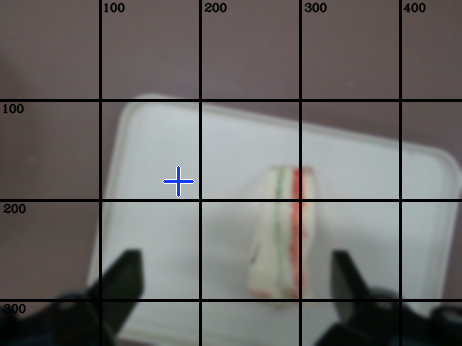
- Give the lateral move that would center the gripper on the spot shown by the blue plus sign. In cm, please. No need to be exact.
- To be in line with the spot shown by the blue plus sign, the fingertips should slide 8 cm to the left.
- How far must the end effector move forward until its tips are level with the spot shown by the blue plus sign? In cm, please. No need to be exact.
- Along the tool axis, the spot shown by the blue plus sign sits beyond the tool tip by 19 cm.
